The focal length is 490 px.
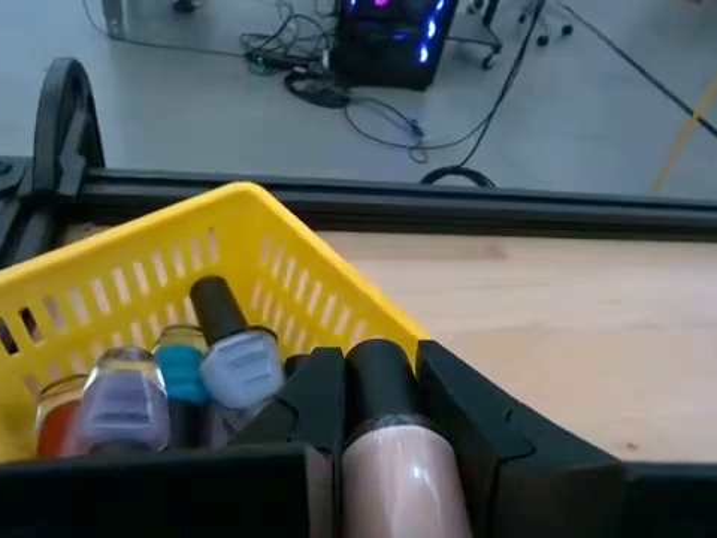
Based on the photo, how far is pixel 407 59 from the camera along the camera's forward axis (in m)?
2.300

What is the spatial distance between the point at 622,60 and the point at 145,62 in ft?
9.732

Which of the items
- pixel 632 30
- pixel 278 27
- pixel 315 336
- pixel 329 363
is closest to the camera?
pixel 329 363

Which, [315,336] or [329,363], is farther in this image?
[315,336]

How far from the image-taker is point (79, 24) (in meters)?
2.213

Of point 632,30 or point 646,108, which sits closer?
point 646,108

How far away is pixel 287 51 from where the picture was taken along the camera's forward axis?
92.09 inches

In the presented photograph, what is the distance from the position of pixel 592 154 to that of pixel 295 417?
2.519m

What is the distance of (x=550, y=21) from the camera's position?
357.8cm

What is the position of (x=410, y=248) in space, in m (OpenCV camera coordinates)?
(0.027, -0.010, 0.256)

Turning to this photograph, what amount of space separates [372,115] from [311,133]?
0.346 metres

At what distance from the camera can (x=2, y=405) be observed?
0.455 feet

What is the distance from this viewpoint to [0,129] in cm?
157.3

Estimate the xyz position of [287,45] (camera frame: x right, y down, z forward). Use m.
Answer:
(-0.354, -1.104, 2.385)

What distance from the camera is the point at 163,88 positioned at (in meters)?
1.969

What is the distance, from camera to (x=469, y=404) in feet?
0.247

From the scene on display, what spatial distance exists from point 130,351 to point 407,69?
7.910 feet
